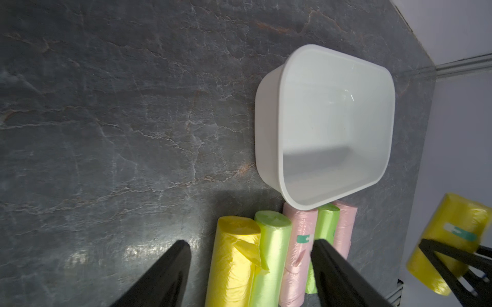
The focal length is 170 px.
Query: Does the yellow roll seen at (236, 260) appear on the right-hand side relative to the gripper?
Result: No
Query: Determine whether the white storage box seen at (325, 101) is within 130 millimetres of the end-effector fingertips.
Result: No
Query: Exercise: find the lateral displacement from the fingertips to the pink roll seen at (303, 219). Give it in millimeters. Roughly is fine. Say it as you would aloud.
Result: Right by seventy-five millimetres
